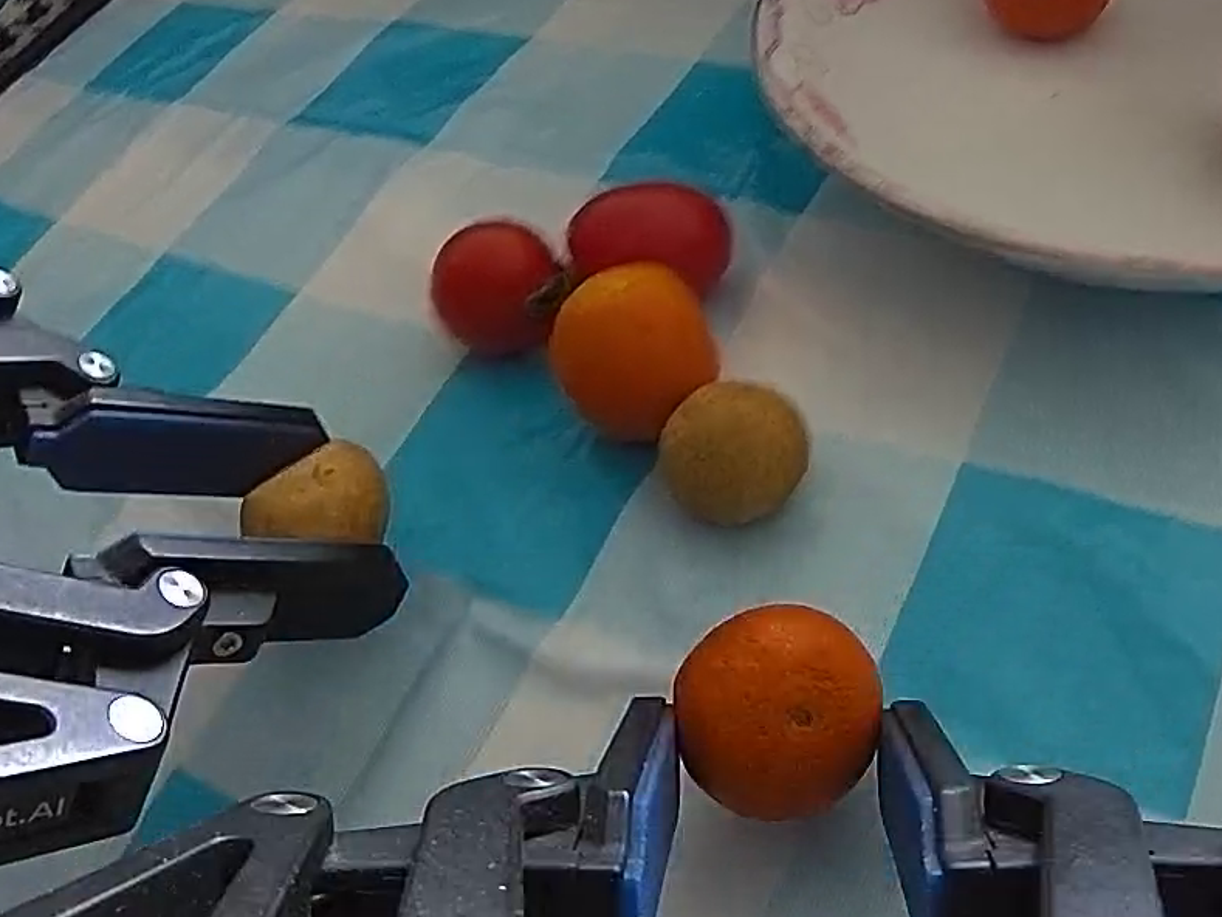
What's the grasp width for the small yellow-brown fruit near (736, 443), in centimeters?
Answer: Roughly 2.6 cm
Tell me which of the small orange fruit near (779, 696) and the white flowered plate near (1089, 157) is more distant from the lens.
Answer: The white flowered plate
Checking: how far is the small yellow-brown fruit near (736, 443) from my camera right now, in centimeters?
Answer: Roughly 19.6 cm
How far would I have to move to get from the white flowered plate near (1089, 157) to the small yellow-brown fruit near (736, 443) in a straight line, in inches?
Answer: Roughly 4.6 in
